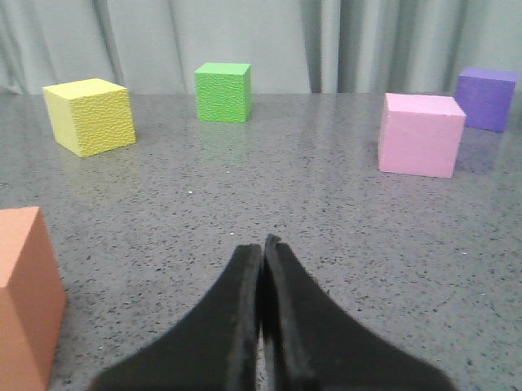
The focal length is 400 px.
Operator: Can you tell whether the lime-green cube near (223, 94) is broader than 5.1 cm?
Robot: Yes.
Operator: Distance of the pink cube near (421, 125) relative to the orange cube near (33, 299) in centimeters?
Robot: About 30.9 cm.
Operator: Looking at this photo, is the pink cube near (421, 125) or the lime-green cube near (223, 94) farther from where the picture was taken?
Robot: The lime-green cube.
